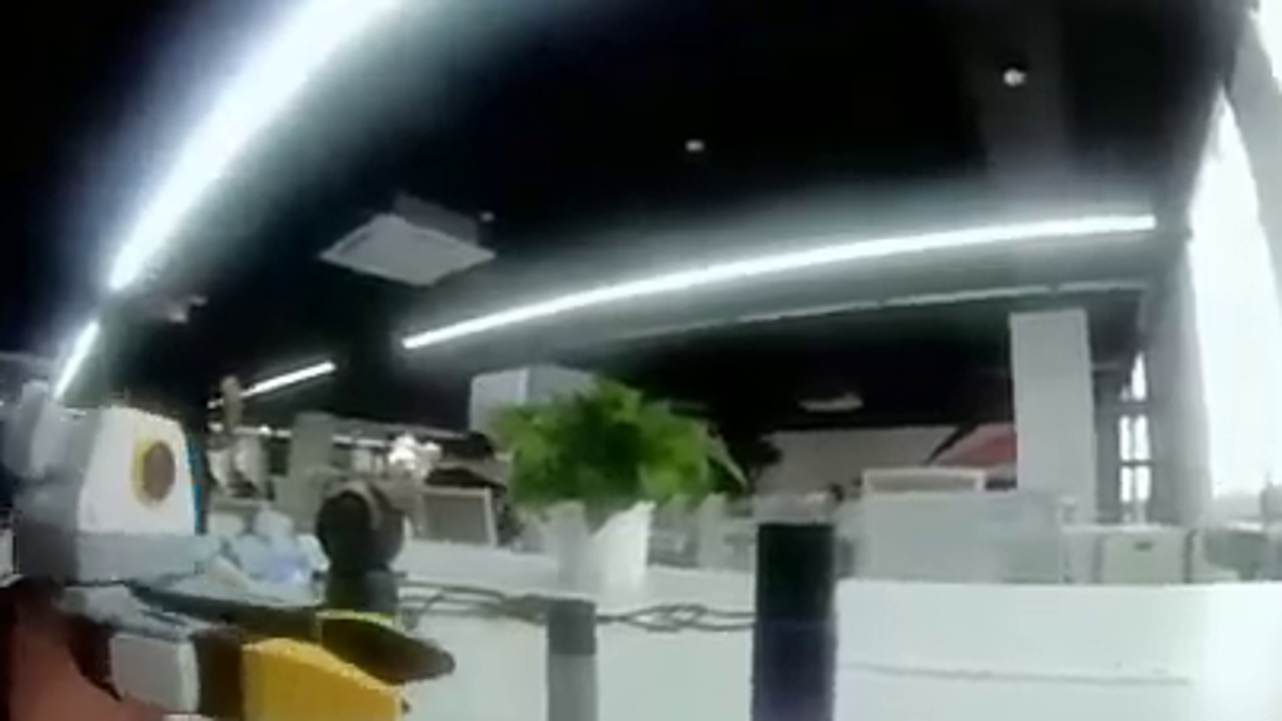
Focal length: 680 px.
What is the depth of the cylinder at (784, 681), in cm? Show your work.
Real span ≈ 2.9 cm
Edge pixels: (755, 680), (835, 683)
Span in pixels = √((835 - 755)² + (683 - 680)²) = 80 px
Depth = focal length · real span / span in pixels = 680 · 2.9 / 80 = 24.6 cm
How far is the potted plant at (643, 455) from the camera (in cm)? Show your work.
Real span ≈ 27.1 cm
Edge pixels: (542, 516), (700, 421)
Span in pixels = √((700 - 542)² + (516 - 421)²) = 184 px
Depth = focal length · real span / span in pixels = 680 · 27.1 / 184 = 100.2 cm
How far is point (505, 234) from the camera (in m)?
3.813
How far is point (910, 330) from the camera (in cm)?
479.2
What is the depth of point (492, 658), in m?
0.514
